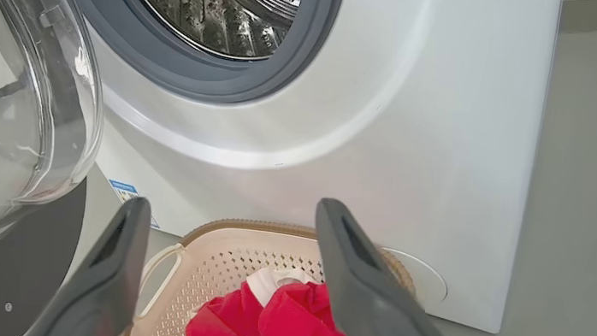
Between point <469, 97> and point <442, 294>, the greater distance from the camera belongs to point <442, 294>.
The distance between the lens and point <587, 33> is 97 centimetres.
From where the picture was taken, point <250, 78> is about 43 centimetres away.
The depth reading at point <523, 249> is 62 centimetres.
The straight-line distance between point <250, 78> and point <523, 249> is 44 centimetres.
